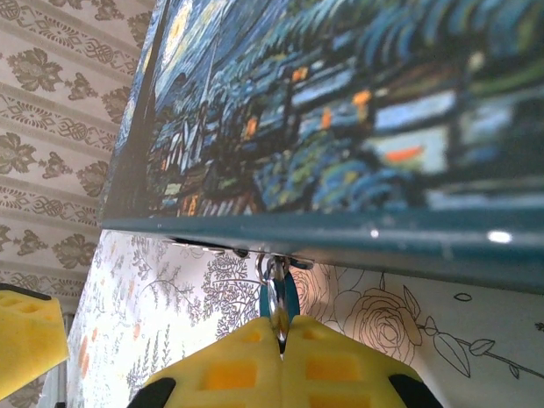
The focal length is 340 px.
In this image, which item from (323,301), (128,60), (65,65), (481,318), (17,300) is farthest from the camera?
(128,60)

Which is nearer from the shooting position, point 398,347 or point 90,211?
point 398,347

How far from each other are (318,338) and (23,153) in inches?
25.74

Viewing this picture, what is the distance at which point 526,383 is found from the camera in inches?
2.89

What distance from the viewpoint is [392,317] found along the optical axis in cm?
10.3

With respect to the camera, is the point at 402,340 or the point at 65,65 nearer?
the point at 402,340

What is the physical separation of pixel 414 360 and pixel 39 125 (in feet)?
2.17

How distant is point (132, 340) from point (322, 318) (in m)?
0.23

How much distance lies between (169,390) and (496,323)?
0.07m

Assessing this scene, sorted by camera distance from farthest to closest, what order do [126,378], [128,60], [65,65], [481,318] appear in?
[128,60] > [65,65] > [126,378] > [481,318]

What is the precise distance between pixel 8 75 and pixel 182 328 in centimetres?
55.3

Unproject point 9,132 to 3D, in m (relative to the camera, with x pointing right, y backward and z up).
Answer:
(-0.422, -0.551, 0.114)

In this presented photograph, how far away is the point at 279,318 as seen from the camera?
8.4 cm

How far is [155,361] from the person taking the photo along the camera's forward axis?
242 millimetres

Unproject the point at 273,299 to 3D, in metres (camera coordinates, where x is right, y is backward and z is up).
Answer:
(0.000, -0.086, -0.024)

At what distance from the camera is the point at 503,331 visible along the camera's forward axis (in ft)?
0.26

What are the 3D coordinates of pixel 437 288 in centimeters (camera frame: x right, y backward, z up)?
(4.6, -9.5, -2.4)

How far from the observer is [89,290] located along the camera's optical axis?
0.52 m

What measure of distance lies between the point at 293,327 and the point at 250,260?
95mm

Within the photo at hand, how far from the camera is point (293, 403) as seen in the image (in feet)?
0.18

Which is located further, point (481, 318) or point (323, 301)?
point (323, 301)

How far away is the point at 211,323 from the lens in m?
0.19

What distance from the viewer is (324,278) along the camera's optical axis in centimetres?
13.1
